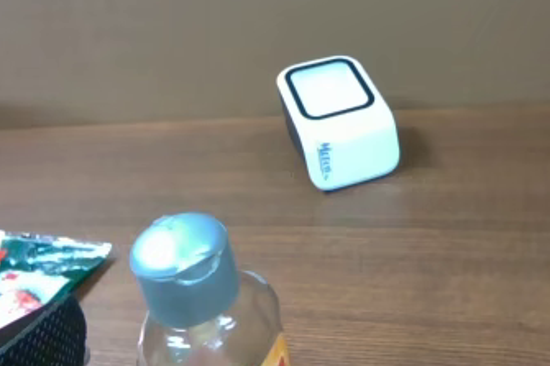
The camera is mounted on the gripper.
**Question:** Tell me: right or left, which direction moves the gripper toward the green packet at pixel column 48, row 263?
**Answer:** left

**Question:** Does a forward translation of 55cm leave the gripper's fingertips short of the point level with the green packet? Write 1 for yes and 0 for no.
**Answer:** 0

